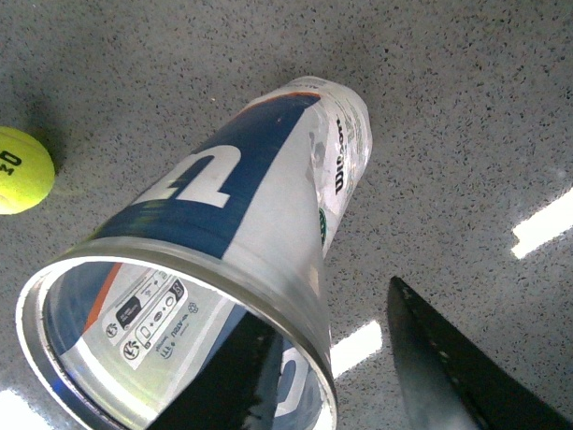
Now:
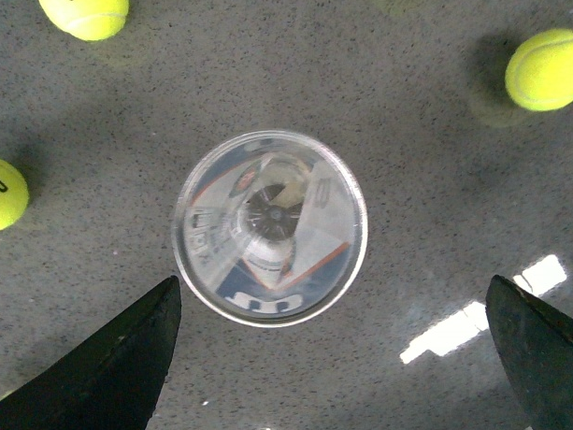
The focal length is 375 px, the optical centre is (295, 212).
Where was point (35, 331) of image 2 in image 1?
hidden
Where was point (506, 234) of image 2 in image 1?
out of view
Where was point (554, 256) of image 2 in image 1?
out of view
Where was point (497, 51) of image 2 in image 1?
out of view
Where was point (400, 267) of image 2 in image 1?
[511, 170]
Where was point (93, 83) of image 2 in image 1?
[74, 7]
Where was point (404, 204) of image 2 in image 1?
[511, 77]
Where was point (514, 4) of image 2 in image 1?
out of view
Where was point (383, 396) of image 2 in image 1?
[497, 329]
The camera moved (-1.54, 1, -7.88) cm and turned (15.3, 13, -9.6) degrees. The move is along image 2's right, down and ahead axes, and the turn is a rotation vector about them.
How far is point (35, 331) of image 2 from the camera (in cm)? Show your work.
Same point in image 1: hidden, so can't triangulate
Depth by eye: about 33.9 cm
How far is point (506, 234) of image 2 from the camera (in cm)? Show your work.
Same point in image 1: out of view, so can't triangulate
Depth by eye: about 36.2 cm
